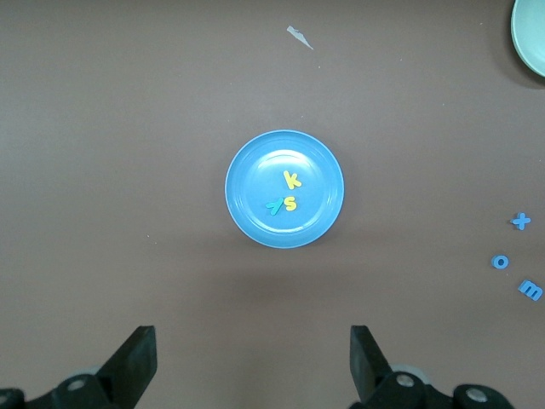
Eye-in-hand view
Prompt: Do the fingers need to come up or go down in the wrist cam's view to aim at the blue plate at (251,166)?
Response: Up.

Prompt: The blue plate at (251,166): how far in front of the fingers, along the direction the hand points?
Response: About 0.406 m.

Prompt: Is the blue plate at (251,166) found on the right side of the jaws from the camera's view? Reply YES or NO.
Response: NO.

